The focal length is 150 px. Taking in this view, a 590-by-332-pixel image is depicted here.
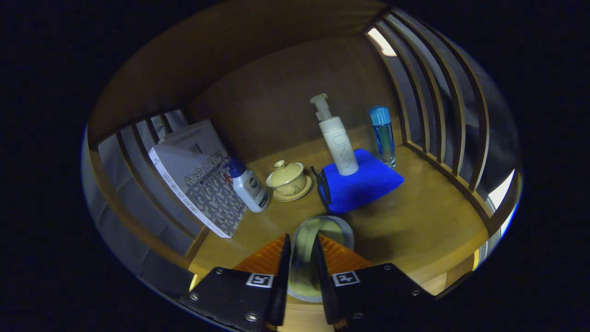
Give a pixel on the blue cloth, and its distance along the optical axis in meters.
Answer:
[359, 182], 0.244 meters

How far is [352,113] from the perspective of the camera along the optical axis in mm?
300

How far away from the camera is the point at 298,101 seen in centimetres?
29.7

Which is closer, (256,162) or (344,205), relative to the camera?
(344,205)

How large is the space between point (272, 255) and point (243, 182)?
19.4cm

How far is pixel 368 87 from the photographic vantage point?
260 millimetres

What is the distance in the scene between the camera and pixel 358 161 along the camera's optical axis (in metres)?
0.30

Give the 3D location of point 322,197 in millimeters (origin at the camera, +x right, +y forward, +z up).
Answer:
(43, 260, -52)

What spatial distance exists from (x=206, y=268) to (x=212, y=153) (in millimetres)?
272

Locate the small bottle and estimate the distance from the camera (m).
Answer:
(249, 185), 0.279 m

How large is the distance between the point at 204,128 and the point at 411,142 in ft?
1.59

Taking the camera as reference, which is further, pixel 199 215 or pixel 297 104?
pixel 297 104

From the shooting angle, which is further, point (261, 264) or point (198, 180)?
point (198, 180)

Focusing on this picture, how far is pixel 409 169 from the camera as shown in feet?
0.78

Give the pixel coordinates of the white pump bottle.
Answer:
(337, 138)

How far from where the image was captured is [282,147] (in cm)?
36.4

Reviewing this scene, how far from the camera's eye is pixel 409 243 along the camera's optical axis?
0.12m

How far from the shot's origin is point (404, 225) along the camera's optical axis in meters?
0.15

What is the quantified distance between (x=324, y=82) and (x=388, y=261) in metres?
0.37

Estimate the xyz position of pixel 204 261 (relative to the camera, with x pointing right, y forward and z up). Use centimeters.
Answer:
(-18.8, 20.3, -20.5)
